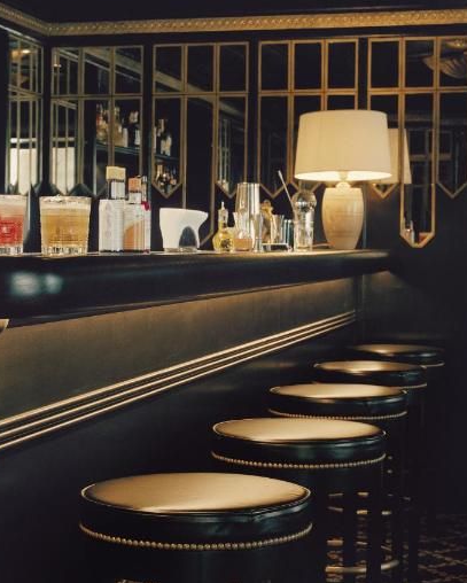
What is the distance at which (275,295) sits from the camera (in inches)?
172

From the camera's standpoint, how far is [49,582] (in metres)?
2.36

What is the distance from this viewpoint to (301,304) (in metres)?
4.89

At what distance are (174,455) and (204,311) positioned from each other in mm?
442

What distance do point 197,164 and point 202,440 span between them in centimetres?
351

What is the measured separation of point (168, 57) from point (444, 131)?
156 cm

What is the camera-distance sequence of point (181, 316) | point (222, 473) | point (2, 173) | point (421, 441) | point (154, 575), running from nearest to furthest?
point (154, 575) < point (222, 473) < point (181, 316) < point (421, 441) < point (2, 173)

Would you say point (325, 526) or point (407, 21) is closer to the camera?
point (325, 526)

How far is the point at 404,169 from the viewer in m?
6.37

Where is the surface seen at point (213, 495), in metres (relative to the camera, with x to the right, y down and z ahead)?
(-0.03, 0.36, 2.18)

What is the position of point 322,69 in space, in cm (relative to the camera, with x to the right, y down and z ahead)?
(47, -117, 645)

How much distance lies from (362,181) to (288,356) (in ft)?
6.82

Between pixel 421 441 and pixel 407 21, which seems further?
pixel 407 21

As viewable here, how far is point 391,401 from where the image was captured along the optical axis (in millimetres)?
3598

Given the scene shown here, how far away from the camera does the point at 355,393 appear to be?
3602 millimetres

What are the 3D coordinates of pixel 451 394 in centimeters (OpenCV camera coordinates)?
(112, 53, 638)

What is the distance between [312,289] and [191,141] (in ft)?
6.30

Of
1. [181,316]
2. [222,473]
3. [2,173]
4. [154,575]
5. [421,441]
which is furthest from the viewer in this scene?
[2,173]

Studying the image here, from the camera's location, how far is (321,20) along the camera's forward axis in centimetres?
644

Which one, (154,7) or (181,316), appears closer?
(181,316)

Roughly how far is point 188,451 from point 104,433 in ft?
2.19

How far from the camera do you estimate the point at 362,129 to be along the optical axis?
18.3ft

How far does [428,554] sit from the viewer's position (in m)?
5.28
